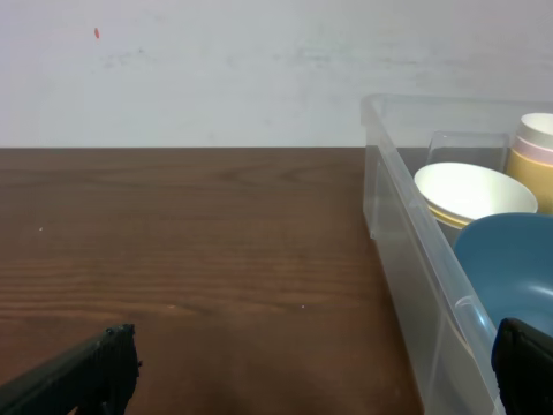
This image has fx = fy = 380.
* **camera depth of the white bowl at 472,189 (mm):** 384
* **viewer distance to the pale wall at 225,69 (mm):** 542
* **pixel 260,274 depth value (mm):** 365
